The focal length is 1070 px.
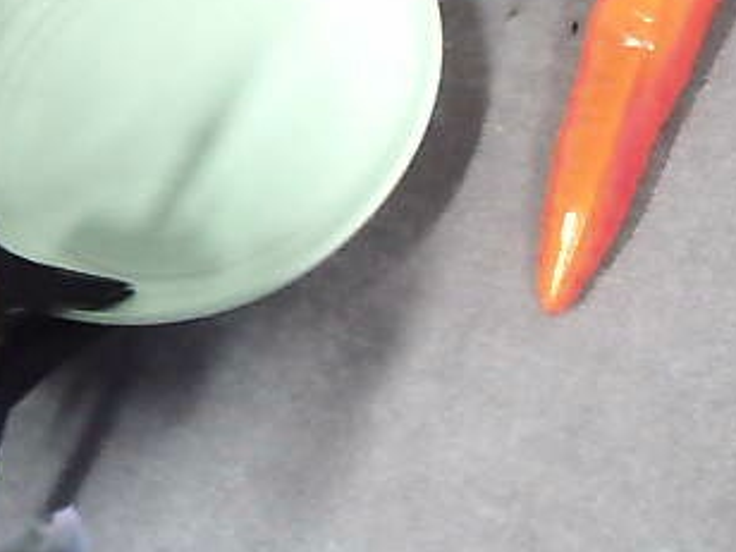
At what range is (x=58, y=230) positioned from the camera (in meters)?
0.424

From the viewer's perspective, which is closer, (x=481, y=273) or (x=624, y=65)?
(x=624, y=65)

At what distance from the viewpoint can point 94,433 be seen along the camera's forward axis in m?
0.393

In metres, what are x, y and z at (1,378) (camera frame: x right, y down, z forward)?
(-0.104, 0.030, 0.319)

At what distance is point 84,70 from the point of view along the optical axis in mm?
447

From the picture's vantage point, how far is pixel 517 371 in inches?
13.98

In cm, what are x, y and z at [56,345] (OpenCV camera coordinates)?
(-9.8, 2.2, 35.1)

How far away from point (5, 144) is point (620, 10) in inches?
9.69

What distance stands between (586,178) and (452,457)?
0.102m

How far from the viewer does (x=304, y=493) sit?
14.29 inches

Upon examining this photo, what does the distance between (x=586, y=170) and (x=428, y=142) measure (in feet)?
0.229

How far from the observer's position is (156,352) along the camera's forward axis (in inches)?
15.63

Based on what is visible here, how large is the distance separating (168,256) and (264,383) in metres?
0.064

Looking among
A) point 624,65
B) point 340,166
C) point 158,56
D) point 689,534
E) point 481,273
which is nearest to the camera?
point 689,534

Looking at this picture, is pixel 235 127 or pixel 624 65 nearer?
pixel 624 65

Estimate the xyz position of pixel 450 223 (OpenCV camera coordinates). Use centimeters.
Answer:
(2.9, -1.9, 38.1)

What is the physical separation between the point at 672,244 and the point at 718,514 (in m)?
0.091

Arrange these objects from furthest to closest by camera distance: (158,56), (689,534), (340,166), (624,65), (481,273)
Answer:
(158,56)
(340,166)
(481,273)
(624,65)
(689,534)

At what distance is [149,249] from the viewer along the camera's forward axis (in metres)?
0.410

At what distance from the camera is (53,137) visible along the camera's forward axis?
0.441m

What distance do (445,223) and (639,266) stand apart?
70 mm

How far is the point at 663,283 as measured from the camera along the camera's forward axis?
13.80 inches

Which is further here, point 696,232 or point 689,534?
point 696,232
